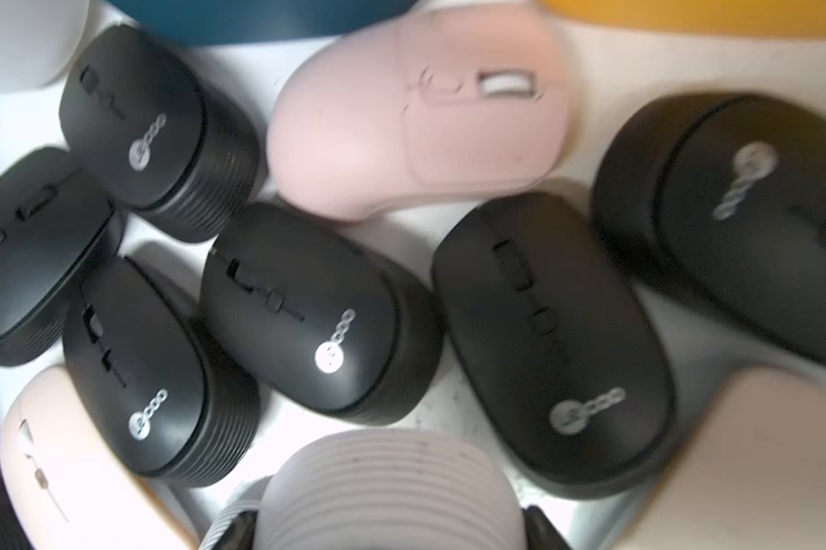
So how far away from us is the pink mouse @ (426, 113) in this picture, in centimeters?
12.5 centimeters.

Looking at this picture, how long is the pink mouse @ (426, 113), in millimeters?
103 millimeters.

